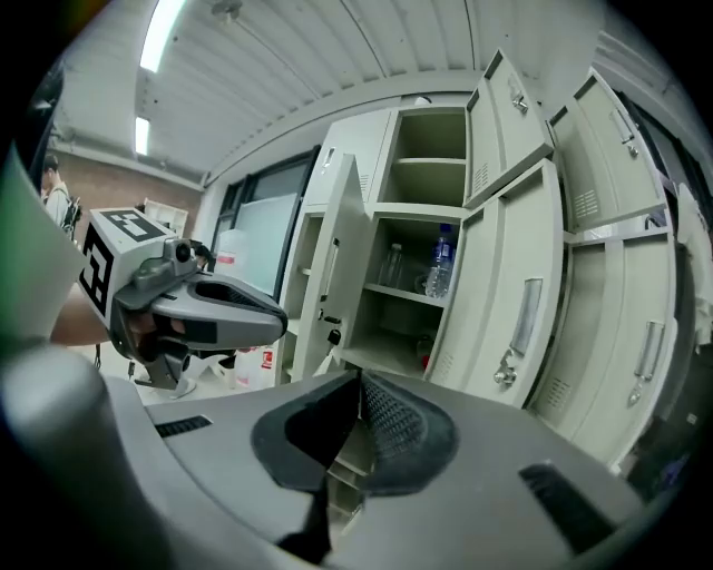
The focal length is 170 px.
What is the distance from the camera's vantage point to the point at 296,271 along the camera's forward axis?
65.0 cm

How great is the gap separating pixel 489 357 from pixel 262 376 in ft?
4.349

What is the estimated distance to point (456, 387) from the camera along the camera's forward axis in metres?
0.255

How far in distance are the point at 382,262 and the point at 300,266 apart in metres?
0.331

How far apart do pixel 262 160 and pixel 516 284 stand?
320.5cm

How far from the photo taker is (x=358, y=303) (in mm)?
514

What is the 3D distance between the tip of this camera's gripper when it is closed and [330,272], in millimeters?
196

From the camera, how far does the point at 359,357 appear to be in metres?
0.501

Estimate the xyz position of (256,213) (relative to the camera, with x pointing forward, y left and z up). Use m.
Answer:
(2.230, 1.540, 1.106)

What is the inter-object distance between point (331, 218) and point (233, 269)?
1.545 metres

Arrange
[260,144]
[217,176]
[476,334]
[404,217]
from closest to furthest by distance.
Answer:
1. [476,334]
2. [404,217]
3. [260,144]
4. [217,176]

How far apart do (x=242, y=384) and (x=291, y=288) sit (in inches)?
46.40

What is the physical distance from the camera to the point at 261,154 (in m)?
1.909

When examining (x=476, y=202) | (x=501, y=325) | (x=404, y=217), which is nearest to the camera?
(x=501, y=325)

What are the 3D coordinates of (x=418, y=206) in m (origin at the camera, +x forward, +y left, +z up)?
(0.410, -0.159, 0.210)

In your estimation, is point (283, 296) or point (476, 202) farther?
point (283, 296)

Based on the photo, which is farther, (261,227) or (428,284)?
(261,227)

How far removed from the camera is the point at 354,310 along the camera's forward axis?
20.18 inches

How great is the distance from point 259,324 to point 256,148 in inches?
117.46

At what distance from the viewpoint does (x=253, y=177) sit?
251.1 centimetres

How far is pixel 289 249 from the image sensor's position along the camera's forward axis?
171.0cm

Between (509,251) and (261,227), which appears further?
(261,227)

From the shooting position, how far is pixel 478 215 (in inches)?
11.75

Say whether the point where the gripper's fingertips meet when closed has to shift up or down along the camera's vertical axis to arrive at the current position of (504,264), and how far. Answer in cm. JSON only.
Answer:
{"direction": "up", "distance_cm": 8.6}

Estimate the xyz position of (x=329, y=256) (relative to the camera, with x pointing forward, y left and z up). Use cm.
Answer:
(26.0, 4.6, 4.6)

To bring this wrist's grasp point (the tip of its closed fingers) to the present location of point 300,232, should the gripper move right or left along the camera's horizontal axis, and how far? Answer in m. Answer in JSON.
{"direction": "left", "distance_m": 0.217}

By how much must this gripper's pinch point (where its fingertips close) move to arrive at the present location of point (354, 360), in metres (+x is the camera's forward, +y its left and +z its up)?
(0.396, 0.004, -0.179)
